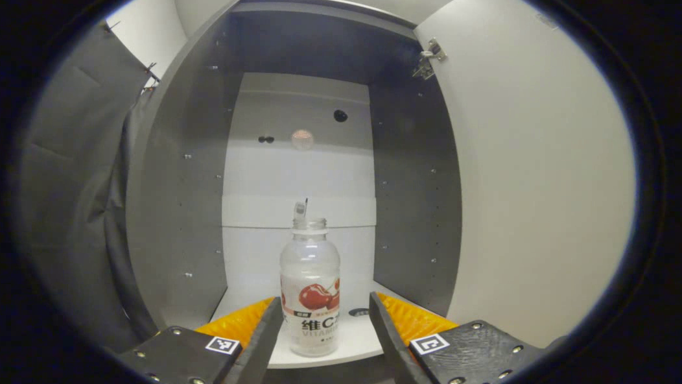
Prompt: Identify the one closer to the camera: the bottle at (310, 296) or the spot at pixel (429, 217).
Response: The bottle at (310, 296).

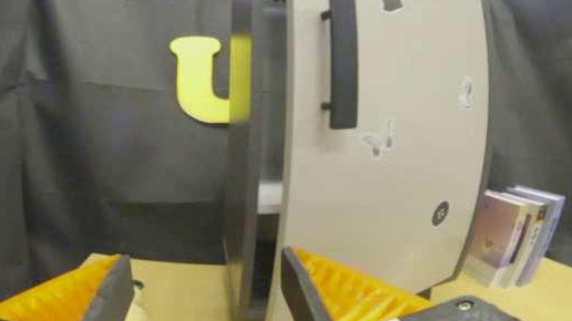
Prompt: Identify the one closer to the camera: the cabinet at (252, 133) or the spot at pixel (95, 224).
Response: The cabinet at (252, 133).

